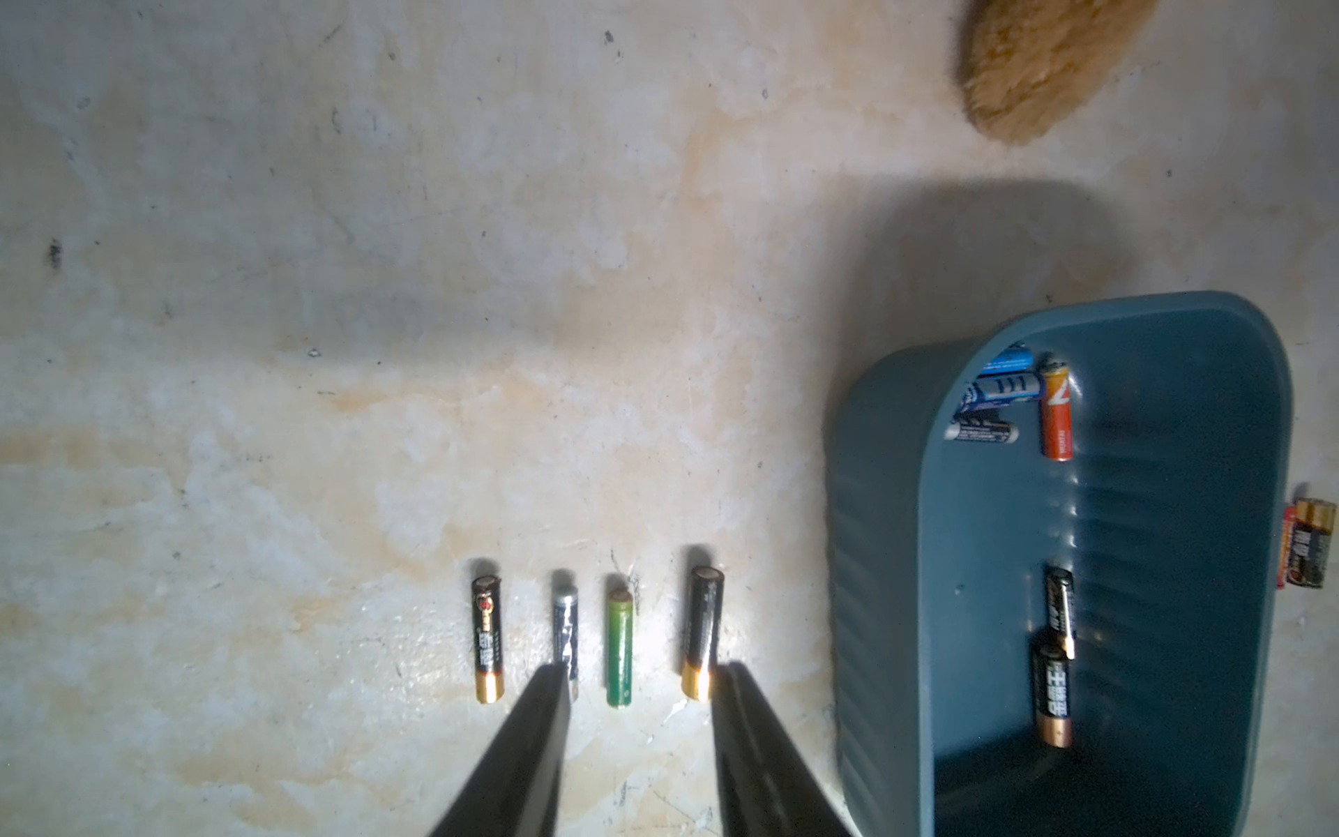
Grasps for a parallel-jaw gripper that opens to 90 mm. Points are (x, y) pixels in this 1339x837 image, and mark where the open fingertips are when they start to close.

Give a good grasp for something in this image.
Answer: [[443, 640], [531, 628]]

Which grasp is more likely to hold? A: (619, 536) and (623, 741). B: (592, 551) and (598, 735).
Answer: A

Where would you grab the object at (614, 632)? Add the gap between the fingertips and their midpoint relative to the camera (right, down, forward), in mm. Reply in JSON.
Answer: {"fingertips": [[616, 548], [620, 731]], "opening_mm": 74, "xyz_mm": [-14, 85, 191]}

